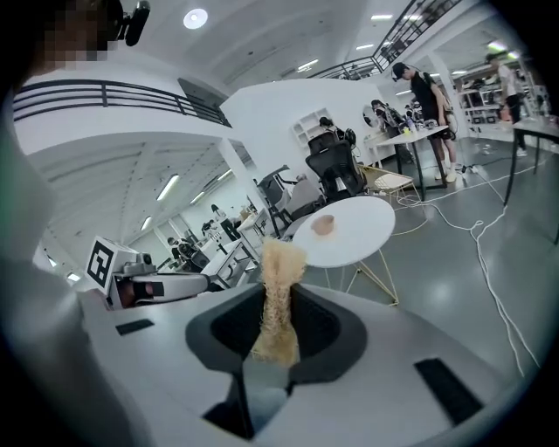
1. Is the scrubber seen at (281, 266) further away from the camera than point (176, 299)?
No
2. Is point (320, 271) further away from the camera than point (234, 167)?
No
3. Is point (275, 327) further away from the camera than point (188, 268)?
No
